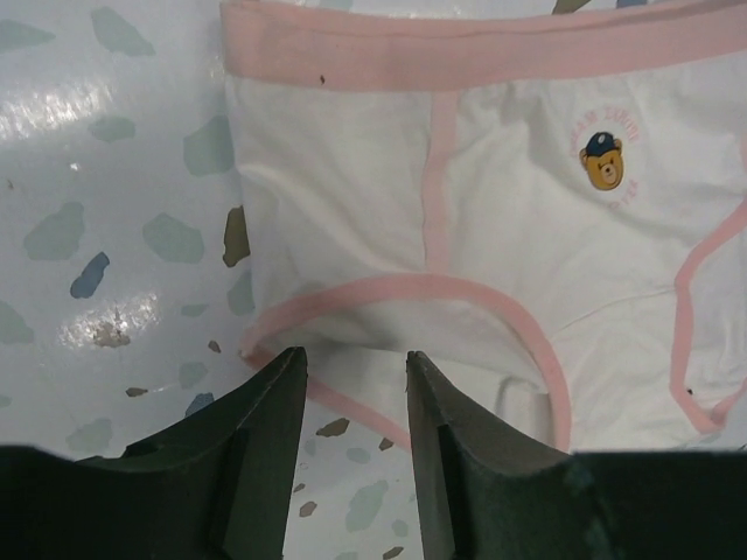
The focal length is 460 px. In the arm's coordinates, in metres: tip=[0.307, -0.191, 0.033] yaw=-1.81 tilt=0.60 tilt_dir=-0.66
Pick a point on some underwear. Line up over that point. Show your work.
Underwear: pixel (507, 198)
Spot straight below the gripper: (343, 336)
Offset right in the picture: about 0.065 m
Offset up in the picture: about 0.048 m
Picture right, in the arm's axes = (cos(yaw), sin(yaw)) = (cos(-1.81), sin(-1.81)) = (-0.237, -0.972)
Picture up, in the arm's axes = (-sin(yaw), cos(yaw)) = (0.972, -0.237)
Move = offset right * picture right + offset up * picture up = 0.065 * (-0.237, -0.972) + 0.048 * (0.972, -0.237) = (0.031, -0.075) m
Target = tip + move = (0.307, -0.191) + (0.031, -0.075) = (0.338, -0.266) m
Length of the move = sqrt(0.031^2 + (-0.075)^2) = 0.081 m
Lined up to begin with (within 0.02 m)? 0.081 >= 0.02, so no
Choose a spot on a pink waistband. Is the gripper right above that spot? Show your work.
Pink waistband: pixel (281, 43)
Spot straight below the gripper: (343, 336)
Offset right in the picture: about -0.017 m
Offset up in the picture: about 0.096 m
Picture right, in the arm's axes = (cos(yaw), sin(yaw)) = (cos(-1.81), sin(-1.81)) = (-0.237, -0.972)
Picture up, in the arm's axes = (-sin(yaw), cos(yaw)) = (0.972, -0.237)
Move = offset right * picture right + offset up * picture up = -0.017 * (-0.237, -0.972) + 0.096 * (0.972, -0.237) = (0.097, -0.006) m
Target = tip + move = (0.307, -0.191) + (0.097, -0.006) = (0.404, -0.197) m
Length of the move = sqrt(0.097^2 + (-0.006)^2) = 0.097 m
Lined up (within 0.02 m)? 0.097 >= 0.02, so no
